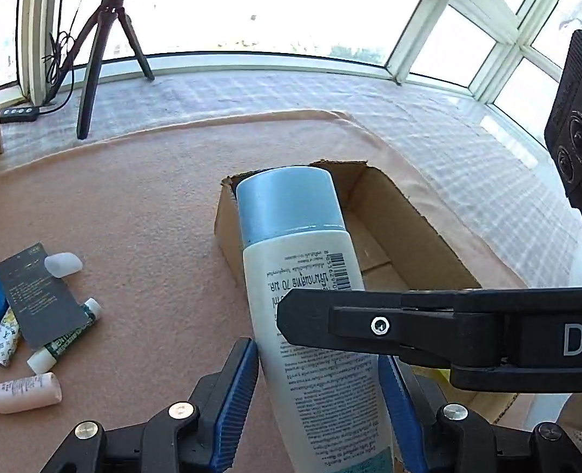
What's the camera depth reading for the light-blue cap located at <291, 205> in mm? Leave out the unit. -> 128
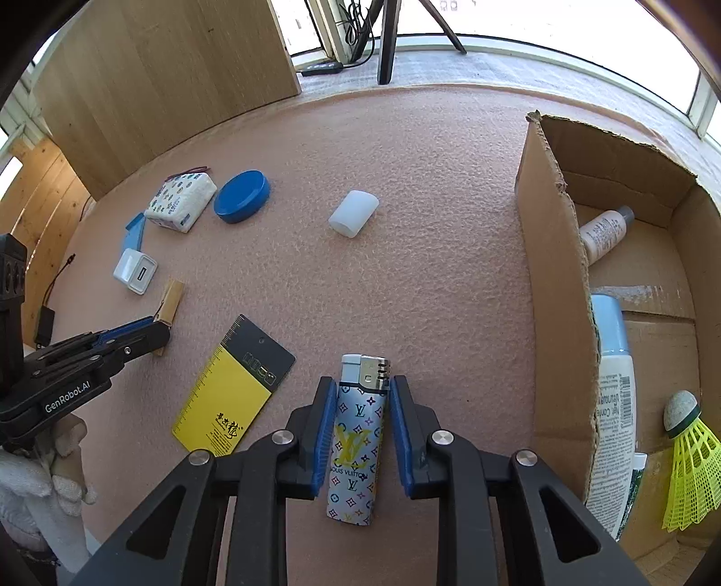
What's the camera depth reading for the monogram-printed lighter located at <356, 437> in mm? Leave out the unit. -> 110
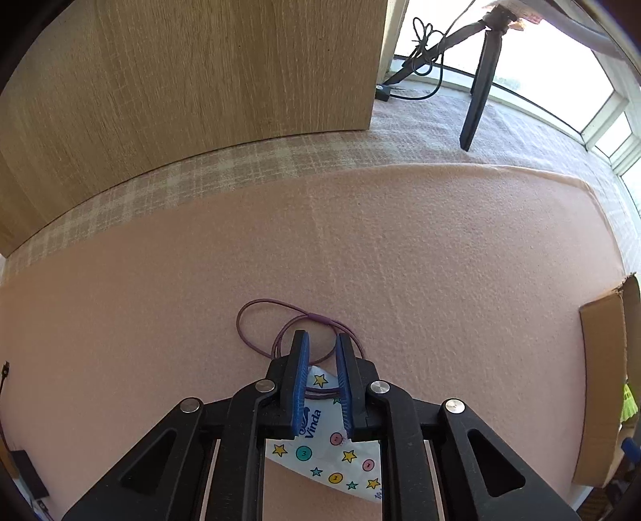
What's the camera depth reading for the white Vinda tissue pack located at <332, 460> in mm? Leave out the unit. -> 97
